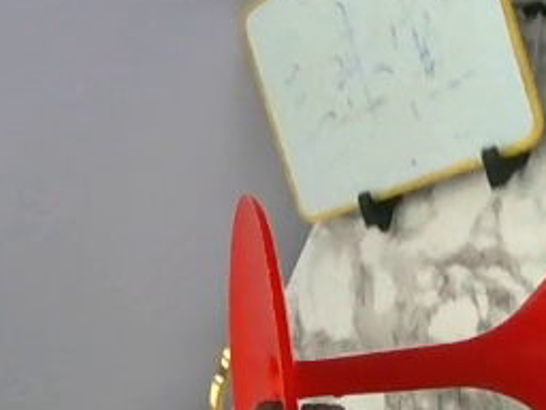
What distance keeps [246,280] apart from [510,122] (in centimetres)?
46.5

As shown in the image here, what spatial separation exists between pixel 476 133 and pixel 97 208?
14.76 inches

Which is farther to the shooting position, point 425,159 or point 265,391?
point 425,159

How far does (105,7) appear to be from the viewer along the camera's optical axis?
0.789 metres

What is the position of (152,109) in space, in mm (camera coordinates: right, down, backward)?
(-112, -87, -820)

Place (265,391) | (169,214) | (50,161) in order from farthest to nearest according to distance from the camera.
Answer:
(169,214) → (50,161) → (265,391)

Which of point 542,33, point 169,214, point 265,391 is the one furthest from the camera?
point 169,214

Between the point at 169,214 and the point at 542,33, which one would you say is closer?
the point at 542,33

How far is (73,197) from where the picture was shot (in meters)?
0.808

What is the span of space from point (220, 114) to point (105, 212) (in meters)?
0.147

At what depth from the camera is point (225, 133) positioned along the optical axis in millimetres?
851

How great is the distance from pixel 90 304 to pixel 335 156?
0.282 metres

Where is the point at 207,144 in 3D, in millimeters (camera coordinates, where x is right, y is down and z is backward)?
(-63, -58, -847)

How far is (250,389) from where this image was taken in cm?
17.3

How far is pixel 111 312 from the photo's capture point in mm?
842

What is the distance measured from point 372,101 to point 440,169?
0.291ft

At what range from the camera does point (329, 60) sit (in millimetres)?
745

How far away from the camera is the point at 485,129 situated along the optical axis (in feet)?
2.039

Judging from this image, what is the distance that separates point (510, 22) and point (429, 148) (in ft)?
0.399

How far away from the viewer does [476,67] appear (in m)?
0.617

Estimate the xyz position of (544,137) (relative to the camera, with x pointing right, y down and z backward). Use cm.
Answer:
(20.1, -4.9, -61.7)

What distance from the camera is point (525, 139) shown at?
594 mm
